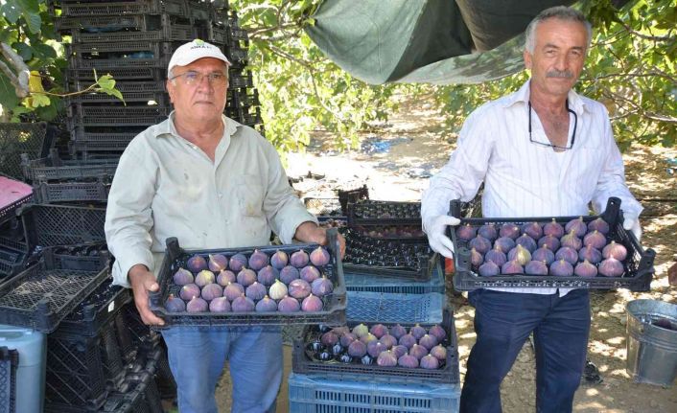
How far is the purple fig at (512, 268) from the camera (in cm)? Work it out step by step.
Opposite edges: (500, 268), (523, 268)
Physical span ≈ 8.3 cm
Span in the image = 523 − 500 = 23 px
Focal length ≈ 580 px
Distance = focal length × physical span / span in the image = 580 × 8.3 / 23 = 209.3 cm
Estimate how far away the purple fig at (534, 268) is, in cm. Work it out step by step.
Opposite edges: (524, 267), (548, 268)
Physical span ≈ 8.5 cm
Span in the image = √((548 − 524)² + (268 − 267)²) = 24 px
Distance = focal length × physical span / span in the image = 580 × 8.5 / 24 = 205.4 cm
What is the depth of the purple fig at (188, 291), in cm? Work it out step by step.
Opposite edges: (179, 292), (200, 292)
Physical span ≈ 7.5 cm
Span in the image = 200 − 179 = 21 px
Distance = focal length × physical span / span in the image = 580 × 7.5 / 21 = 207.1 cm
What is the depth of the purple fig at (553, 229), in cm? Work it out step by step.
Opposite edges: (542, 229), (563, 229)
Physical span ≈ 8.3 cm
Span in the image = 563 − 542 = 21 px
Distance = focal length × physical span / span in the image = 580 × 8.3 / 21 = 229.2 cm
